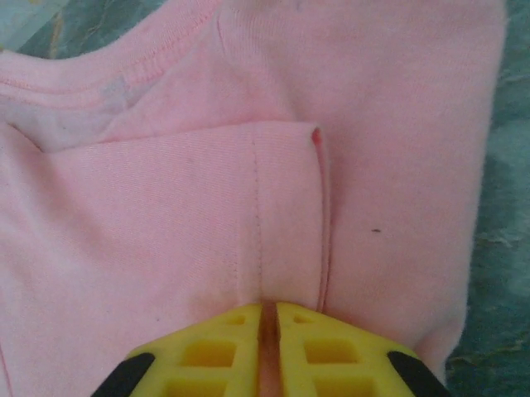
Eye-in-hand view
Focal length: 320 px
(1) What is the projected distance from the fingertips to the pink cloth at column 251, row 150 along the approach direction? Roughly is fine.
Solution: 1 inch more.
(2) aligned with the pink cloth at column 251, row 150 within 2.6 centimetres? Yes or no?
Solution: No
